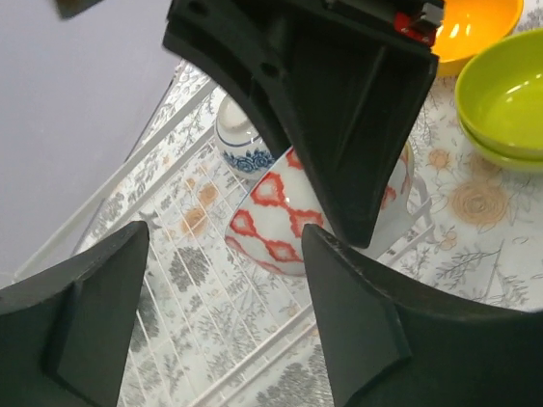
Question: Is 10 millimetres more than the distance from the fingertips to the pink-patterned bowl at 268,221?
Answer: no

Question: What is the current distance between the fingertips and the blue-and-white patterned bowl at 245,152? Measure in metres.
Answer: 0.241 metres

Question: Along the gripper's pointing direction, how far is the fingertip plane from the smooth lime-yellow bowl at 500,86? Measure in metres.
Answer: 0.195 metres

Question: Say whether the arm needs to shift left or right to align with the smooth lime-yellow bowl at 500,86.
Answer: right

